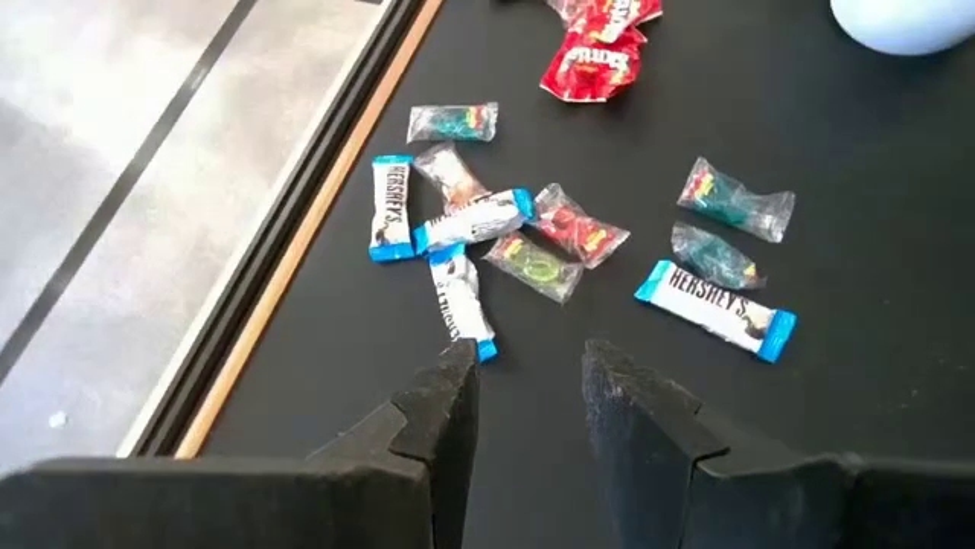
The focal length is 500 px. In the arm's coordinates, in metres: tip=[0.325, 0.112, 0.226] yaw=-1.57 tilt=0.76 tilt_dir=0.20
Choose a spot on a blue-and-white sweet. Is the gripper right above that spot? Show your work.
Blue-and-white sweet: at (462, 305)
Going straight down, the gripper lands at: (573, 443)
Error right in the image ≈ -0.071 m
Error up in the image ≈ 0.092 m
Image right, in the arm's axes = (cos(yaw), sin(yaw)) = (cos(-1.57), sin(-1.57)) = (0.001, -1.000)
Image up, in the arm's axes = (-sin(yaw), cos(yaw)) = (1.000, 0.001)
Move = error right * image right + error up * image up = -0.071 * (0.001, -1.000) + 0.092 * (1.000, 0.001) = (0.092, 0.071) m
Goal = tip + move = (0.325, 0.112) + (0.092, 0.071) = (0.417, 0.183) m
Length of the move = sqrt(0.092^2 + 0.071^2) = 0.116 m
Lined up (within 0.02 m)? 0.116 >= 0.02, so no
